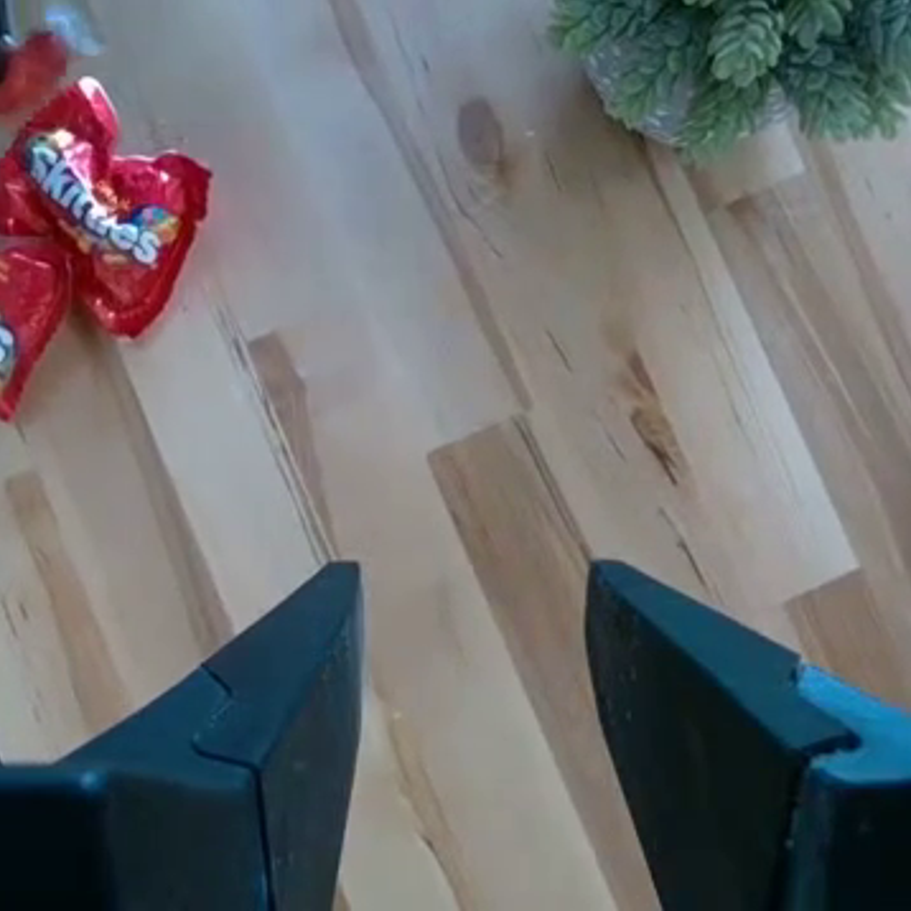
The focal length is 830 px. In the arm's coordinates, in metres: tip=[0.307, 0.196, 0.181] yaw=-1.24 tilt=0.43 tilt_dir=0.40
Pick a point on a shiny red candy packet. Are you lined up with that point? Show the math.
Shiny red candy packet: pixel (118, 207)
Going straight down, the gripper lands at: (456, 537)
Offset right in the image ~ -0.119 m
Offset up in the image ~ 0.116 m
Image right, in the arm's axes = (cos(yaw), sin(yaw)) = (cos(-1.24), sin(-1.24)) = (0.325, -0.946)
Image up, in the arm's axes = (-sin(yaw), cos(yaw)) = (0.946, 0.325)
Move = offset right * image right + offset up * image up = -0.119 * (0.325, -0.946) + 0.116 * (0.946, 0.325) = (0.071, 0.150) m
Goal = tip + move = (0.307, 0.196) + (0.071, 0.150) = (0.378, 0.346) m
Distance to move = sqrt(0.071**2 + 0.150**2) = 0.166 m
Lined up (within 0.02 m)? 0.166 >= 0.02, so no
